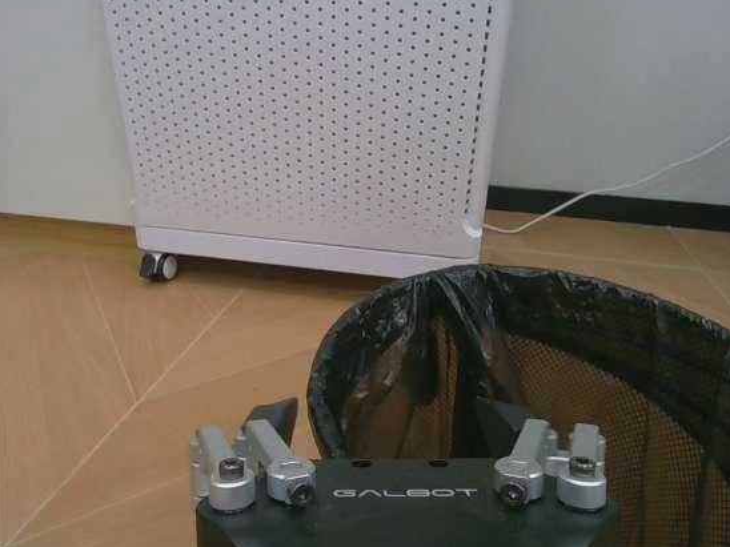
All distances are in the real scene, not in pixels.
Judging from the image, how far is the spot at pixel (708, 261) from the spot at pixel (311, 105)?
84.0 centimetres
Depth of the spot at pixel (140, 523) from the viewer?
46.9 centimetres
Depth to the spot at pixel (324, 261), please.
80.9 centimetres
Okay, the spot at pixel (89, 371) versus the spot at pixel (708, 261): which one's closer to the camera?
the spot at pixel (89, 371)
